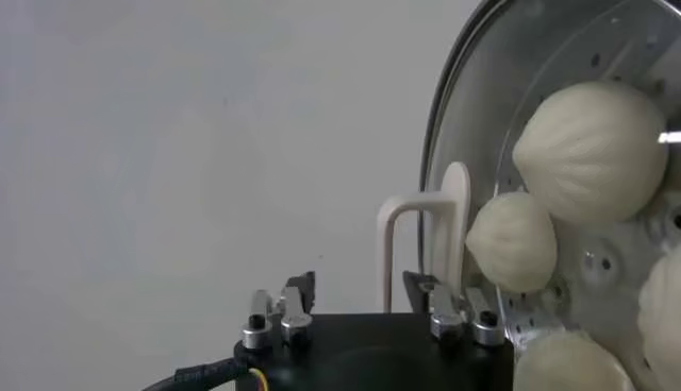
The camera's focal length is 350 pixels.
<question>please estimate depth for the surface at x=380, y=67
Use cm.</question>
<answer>49.1 cm</answer>
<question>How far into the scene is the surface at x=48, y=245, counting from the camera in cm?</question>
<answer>51.2 cm</answer>
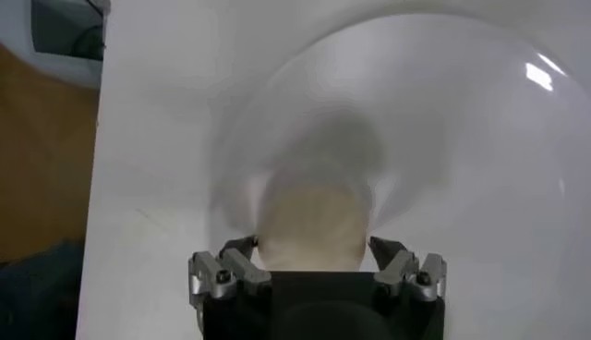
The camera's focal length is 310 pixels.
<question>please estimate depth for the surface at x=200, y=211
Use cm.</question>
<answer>23.9 cm</answer>
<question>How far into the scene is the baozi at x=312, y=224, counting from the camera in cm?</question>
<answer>24.7 cm</answer>
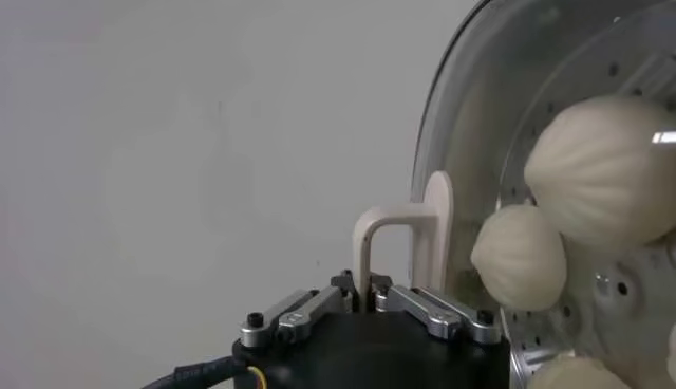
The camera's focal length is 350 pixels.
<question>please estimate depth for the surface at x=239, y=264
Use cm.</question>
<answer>51.4 cm</answer>
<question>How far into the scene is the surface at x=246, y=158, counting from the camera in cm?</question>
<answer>49.4 cm</answer>
